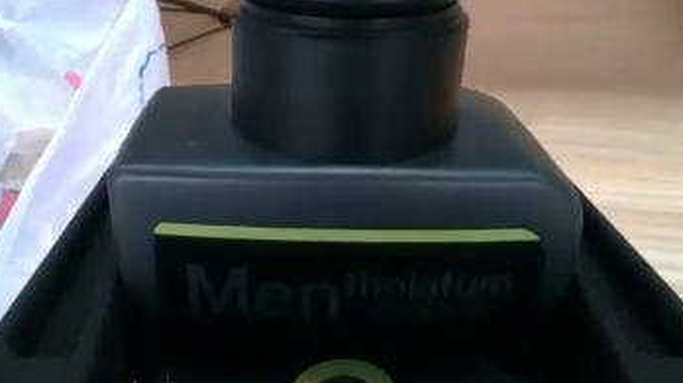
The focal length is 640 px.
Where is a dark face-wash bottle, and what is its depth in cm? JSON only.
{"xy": [350, 218], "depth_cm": 8.1}
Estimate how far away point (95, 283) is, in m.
0.091
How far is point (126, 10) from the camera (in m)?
0.325
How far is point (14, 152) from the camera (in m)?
0.431
